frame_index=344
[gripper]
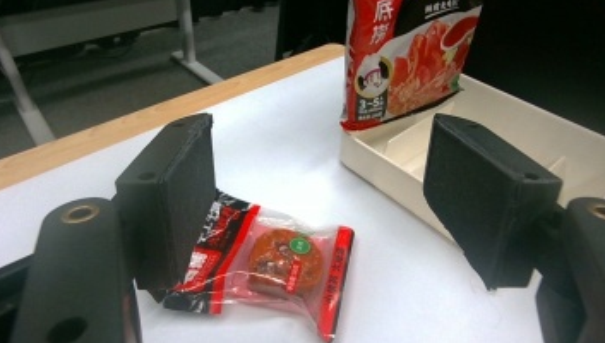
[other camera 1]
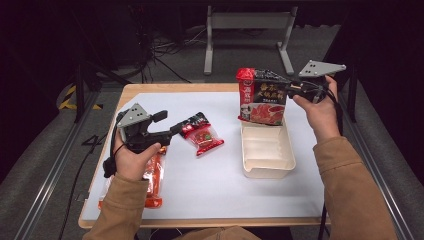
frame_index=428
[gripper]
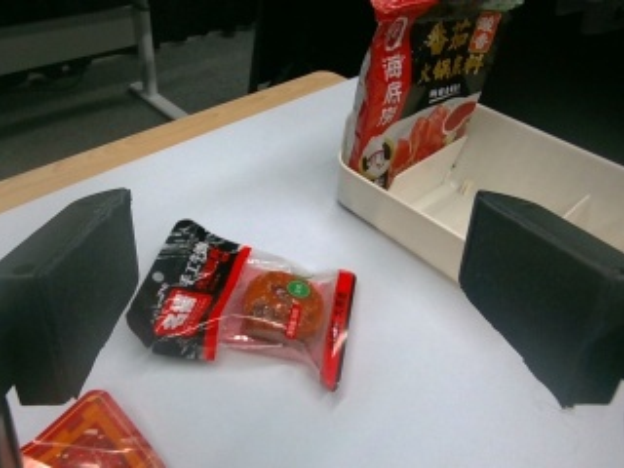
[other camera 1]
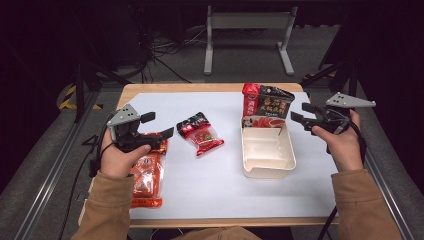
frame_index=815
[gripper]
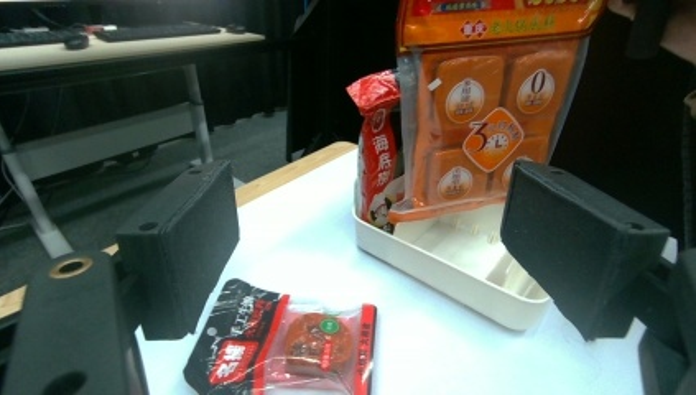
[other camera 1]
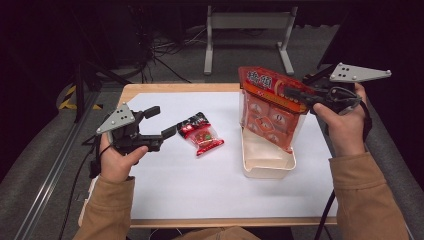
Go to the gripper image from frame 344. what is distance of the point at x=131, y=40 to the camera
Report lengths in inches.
about 79.7 inches
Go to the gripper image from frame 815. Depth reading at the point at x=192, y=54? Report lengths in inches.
about 46.4 inches
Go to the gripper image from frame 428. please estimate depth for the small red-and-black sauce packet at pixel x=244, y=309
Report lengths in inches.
about 11.6 inches
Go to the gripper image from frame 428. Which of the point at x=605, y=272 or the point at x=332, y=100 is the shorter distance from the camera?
the point at x=605, y=272
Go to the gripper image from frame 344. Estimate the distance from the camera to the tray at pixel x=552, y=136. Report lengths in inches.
about 14.3 inches
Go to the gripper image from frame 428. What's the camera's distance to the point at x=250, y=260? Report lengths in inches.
about 13.6 inches
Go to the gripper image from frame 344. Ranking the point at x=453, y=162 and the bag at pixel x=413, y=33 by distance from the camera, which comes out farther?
the bag at pixel x=413, y=33
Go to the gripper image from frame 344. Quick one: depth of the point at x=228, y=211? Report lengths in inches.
about 13.4 inches
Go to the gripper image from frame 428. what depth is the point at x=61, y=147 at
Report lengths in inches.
about 59.2 inches
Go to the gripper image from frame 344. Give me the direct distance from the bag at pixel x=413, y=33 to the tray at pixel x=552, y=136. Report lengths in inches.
about 6.9 inches
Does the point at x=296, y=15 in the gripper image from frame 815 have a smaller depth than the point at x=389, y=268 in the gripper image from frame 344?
no
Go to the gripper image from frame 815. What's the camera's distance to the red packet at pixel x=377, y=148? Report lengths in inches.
about 14.8 inches
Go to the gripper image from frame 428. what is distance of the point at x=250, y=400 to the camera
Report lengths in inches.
about 10.5 inches
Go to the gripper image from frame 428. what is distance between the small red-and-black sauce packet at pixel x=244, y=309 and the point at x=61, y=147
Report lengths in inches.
about 61.1 inches
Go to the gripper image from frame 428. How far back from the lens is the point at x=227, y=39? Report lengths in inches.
about 98.6 inches
